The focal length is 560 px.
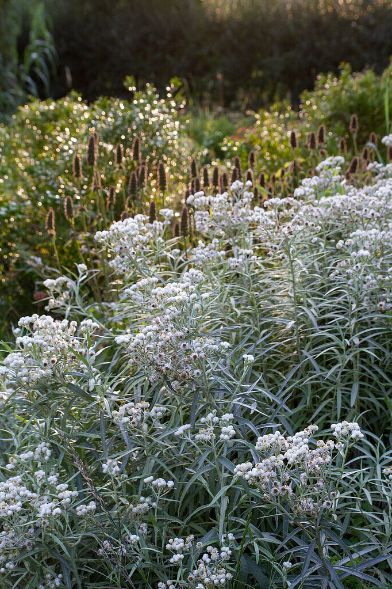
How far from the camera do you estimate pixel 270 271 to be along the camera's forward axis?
3.53 meters

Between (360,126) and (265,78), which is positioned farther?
(265,78)

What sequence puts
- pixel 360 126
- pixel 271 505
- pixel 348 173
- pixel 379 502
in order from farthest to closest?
1. pixel 360 126
2. pixel 348 173
3. pixel 379 502
4. pixel 271 505

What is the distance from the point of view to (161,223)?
10.9 ft

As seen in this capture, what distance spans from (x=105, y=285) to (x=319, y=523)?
3003mm

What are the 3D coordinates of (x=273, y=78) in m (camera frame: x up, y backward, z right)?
(4.89, -12.77, 1.76)

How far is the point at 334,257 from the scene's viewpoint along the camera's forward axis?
3.35 m

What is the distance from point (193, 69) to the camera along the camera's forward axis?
45.2 feet

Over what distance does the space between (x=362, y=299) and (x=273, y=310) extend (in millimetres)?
534

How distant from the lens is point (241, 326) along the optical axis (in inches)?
120

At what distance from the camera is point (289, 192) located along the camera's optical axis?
5516 mm

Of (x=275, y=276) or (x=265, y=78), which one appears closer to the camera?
(x=275, y=276)

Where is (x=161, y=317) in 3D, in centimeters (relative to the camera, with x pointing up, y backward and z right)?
(-10, -247, -15)

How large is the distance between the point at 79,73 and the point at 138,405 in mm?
13844

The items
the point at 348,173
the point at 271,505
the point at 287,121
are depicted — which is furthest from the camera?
the point at 287,121

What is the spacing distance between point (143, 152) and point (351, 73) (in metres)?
8.93

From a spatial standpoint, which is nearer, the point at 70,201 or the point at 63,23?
the point at 70,201

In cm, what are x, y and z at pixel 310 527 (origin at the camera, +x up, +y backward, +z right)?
(-94, -226, 46)

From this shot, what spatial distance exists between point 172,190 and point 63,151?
3.89 ft

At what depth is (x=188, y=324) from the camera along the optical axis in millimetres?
2447

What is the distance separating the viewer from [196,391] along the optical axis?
2380 mm

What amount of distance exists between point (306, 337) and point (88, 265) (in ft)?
8.02

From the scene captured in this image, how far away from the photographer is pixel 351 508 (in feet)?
8.07
